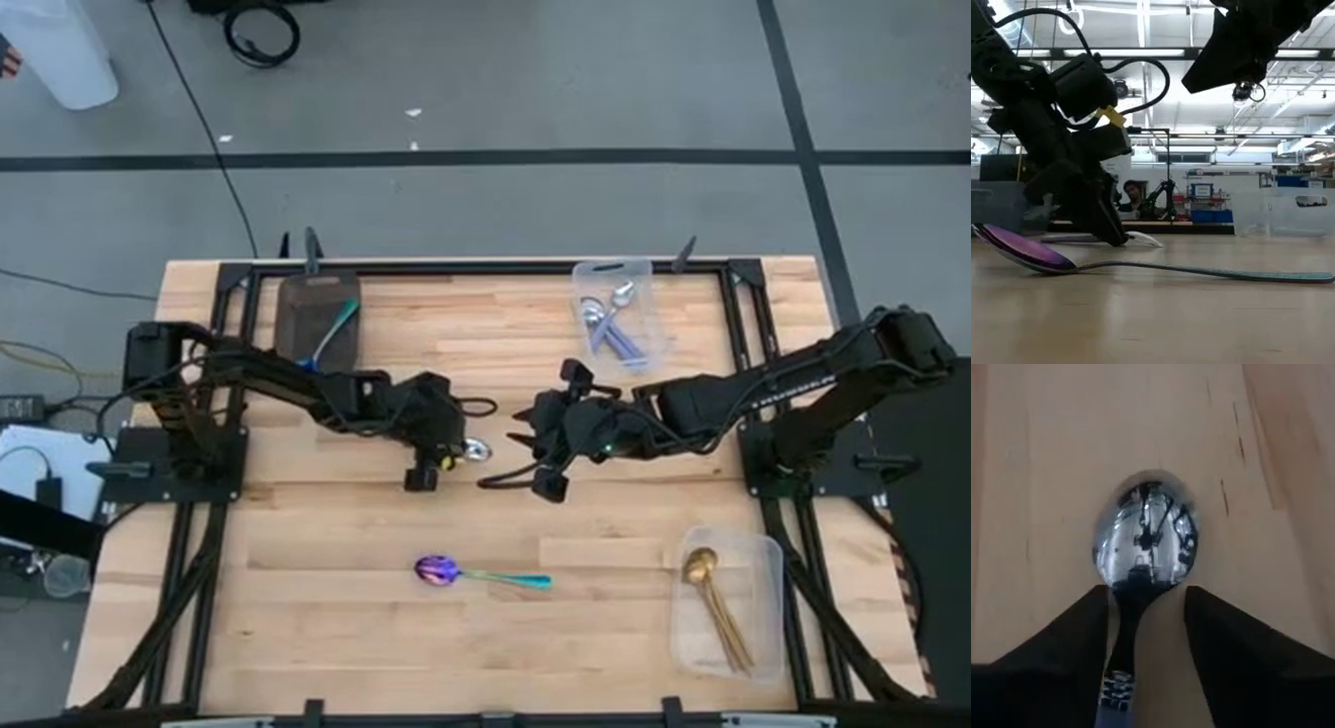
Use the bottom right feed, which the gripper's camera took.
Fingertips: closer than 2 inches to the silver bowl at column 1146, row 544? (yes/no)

yes

